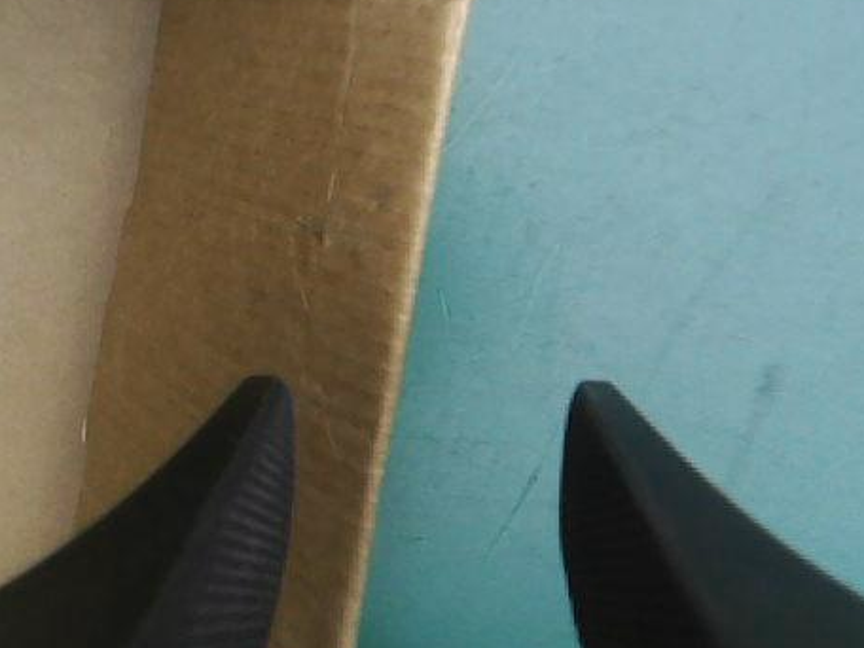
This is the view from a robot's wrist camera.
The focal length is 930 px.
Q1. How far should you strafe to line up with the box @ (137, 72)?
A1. For the box @ (137, 72): 7.7 cm left.

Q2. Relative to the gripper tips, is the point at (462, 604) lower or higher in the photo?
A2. The point at (462, 604) is lower in the photo.

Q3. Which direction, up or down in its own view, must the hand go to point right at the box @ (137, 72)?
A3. The answer is up.

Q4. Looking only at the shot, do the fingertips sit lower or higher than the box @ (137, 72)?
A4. The fingertips are lower in the shot.

